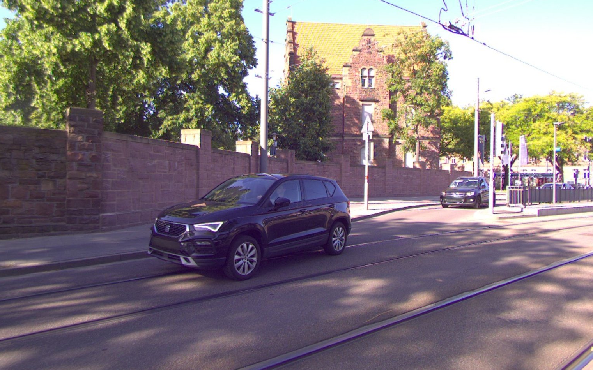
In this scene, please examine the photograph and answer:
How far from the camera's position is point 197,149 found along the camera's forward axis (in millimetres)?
12581

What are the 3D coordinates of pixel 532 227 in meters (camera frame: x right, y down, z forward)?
(7.34, 1.26, 12.55)

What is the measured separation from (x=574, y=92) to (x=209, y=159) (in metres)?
54.2

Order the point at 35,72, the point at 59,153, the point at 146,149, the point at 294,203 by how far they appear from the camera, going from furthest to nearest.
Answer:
1. the point at 35,72
2. the point at 146,149
3. the point at 59,153
4. the point at 294,203

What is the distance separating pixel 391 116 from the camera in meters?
40.4

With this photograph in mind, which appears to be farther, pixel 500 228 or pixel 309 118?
pixel 309 118

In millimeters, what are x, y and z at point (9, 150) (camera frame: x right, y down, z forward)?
(-6063, -695, 7713)

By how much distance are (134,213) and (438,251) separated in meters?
7.34

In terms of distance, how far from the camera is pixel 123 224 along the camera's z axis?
9.37 metres

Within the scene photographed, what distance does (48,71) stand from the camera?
557 inches

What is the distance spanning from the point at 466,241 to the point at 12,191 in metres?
10.3

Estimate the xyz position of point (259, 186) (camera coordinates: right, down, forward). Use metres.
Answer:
(-0.79, 0.04, 8.19)

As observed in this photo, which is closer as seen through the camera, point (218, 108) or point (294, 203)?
point (294, 203)

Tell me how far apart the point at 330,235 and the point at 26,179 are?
6585 mm

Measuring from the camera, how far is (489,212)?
51.6 feet

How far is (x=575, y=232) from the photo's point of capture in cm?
1155

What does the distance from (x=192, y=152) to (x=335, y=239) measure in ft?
21.4

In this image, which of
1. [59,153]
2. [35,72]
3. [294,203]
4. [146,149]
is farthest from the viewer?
[35,72]

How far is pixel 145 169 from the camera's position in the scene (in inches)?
404

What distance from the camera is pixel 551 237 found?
10485 mm

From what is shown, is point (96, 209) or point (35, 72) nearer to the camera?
point (96, 209)

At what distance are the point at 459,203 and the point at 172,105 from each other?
935 inches

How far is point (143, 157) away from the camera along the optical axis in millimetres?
10139
